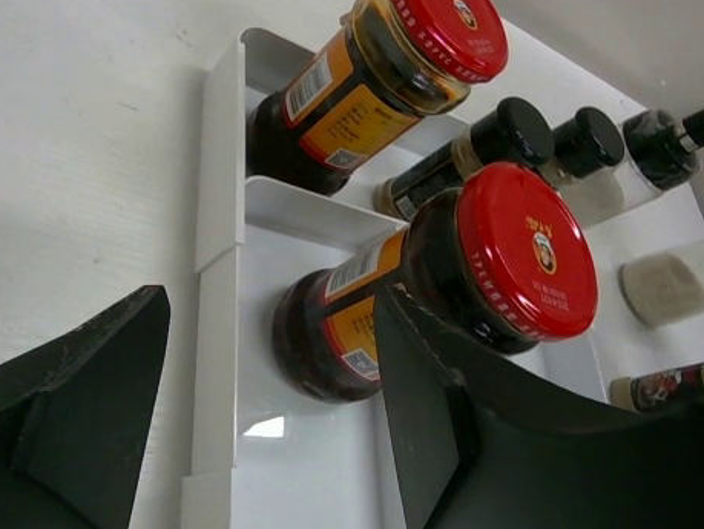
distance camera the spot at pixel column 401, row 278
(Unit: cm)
22.5 cm or so.
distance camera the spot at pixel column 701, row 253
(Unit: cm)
51.3 cm or so.
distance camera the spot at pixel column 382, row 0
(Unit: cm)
24.5 cm or so.
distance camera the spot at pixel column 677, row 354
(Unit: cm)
57.3 cm or so.
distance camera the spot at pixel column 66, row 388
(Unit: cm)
8.5 cm or so.
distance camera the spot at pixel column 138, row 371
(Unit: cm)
12.3 cm or so.
